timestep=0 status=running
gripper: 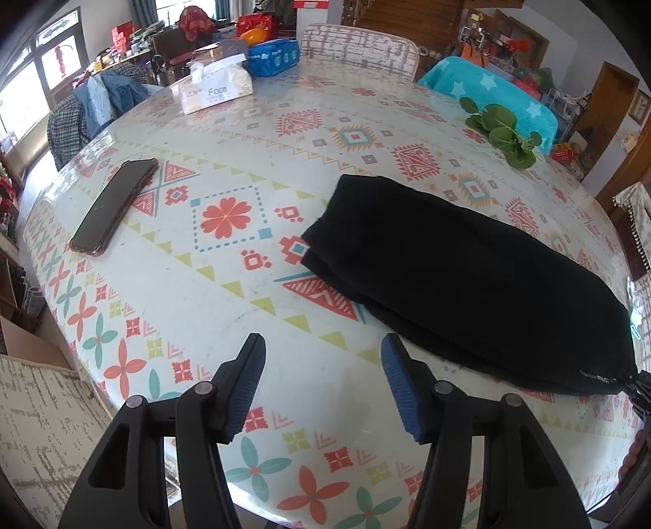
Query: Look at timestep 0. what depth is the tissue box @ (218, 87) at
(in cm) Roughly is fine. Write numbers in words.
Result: Thirty-four centimetres
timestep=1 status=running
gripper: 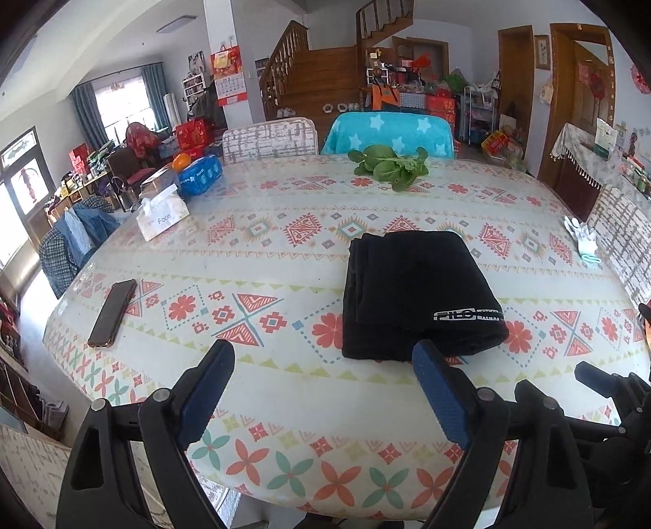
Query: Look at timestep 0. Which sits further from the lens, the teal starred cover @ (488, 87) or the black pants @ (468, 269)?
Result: The teal starred cover
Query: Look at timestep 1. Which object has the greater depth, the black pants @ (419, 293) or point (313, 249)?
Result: Point (313, 249)
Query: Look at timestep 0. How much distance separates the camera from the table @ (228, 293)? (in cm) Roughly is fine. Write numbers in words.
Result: Twenty centimetres
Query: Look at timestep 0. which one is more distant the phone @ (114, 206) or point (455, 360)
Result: The phone @ (114, 206)
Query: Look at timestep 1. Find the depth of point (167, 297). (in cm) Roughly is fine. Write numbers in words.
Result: Thirty-seven centimetres
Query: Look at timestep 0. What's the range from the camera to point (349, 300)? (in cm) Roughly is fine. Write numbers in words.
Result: Twenty centimetres
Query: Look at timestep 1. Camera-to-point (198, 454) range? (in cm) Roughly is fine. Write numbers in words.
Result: Nineteen centimetres
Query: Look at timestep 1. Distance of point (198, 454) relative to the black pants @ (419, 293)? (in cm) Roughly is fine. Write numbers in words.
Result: Thirty centimetres
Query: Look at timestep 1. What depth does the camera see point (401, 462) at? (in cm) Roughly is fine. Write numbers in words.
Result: Eighteen centimetres
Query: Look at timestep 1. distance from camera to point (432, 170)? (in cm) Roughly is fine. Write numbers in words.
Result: Sixty-two centimetres
